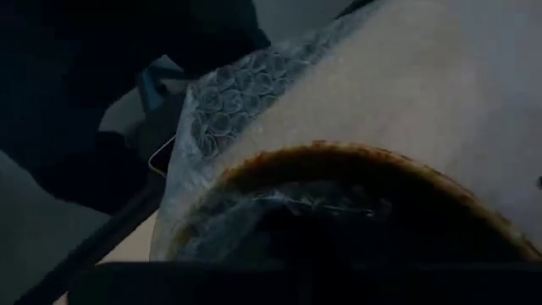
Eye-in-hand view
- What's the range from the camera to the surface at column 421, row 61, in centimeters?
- 22.4 centimetres.
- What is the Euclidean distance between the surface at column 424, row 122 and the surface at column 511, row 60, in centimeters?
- 9.1 centimetres.
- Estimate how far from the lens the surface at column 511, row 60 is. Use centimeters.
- 21.5 centimetres.
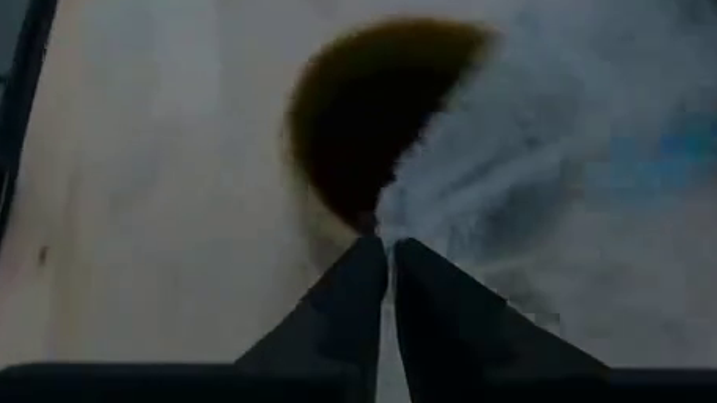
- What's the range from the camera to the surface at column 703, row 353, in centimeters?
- 24.3 centimetres.
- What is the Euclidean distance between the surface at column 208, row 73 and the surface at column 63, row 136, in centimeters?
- 9.8 centimetres.
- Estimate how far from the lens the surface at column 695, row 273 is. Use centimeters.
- 25.7 centimetres.
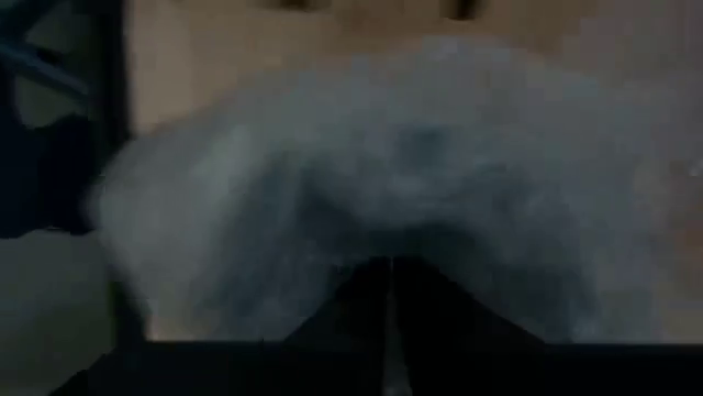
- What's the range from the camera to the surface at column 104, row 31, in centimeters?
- 15.7 centimetres.
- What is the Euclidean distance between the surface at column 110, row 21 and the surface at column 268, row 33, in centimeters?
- 7.1 centimetres.
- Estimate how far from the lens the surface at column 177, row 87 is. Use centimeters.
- 16.0 centimetres.
